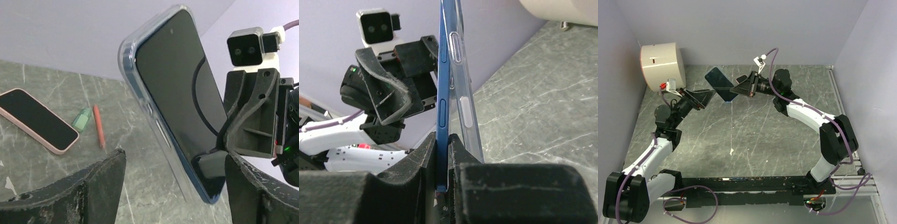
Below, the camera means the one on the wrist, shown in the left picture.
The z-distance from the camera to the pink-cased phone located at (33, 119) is 0.443 metres.
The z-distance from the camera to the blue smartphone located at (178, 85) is 0.156 metres.
